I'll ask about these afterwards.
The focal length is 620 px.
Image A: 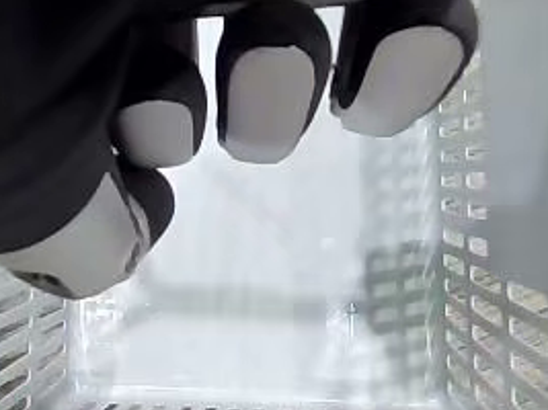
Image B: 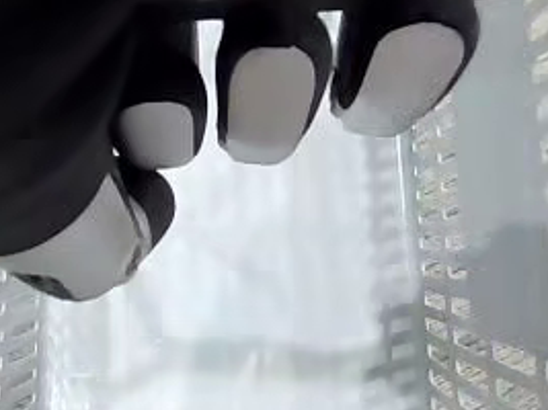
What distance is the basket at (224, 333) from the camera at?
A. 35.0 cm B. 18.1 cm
A

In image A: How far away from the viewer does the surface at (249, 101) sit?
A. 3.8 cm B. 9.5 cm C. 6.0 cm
B

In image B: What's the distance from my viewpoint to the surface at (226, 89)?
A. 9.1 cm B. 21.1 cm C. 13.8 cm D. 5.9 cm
A

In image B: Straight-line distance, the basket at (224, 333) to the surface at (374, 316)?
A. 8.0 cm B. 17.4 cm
A

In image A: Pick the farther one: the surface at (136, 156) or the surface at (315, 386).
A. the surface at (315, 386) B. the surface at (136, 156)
A

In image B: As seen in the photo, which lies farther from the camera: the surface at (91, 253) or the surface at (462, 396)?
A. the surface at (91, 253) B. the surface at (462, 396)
B

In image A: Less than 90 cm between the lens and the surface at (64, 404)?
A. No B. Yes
B

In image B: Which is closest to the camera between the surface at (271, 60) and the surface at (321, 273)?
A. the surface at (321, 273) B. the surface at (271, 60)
B

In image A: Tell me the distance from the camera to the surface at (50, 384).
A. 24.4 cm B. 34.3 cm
B

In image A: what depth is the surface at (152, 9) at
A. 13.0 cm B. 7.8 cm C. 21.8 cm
B

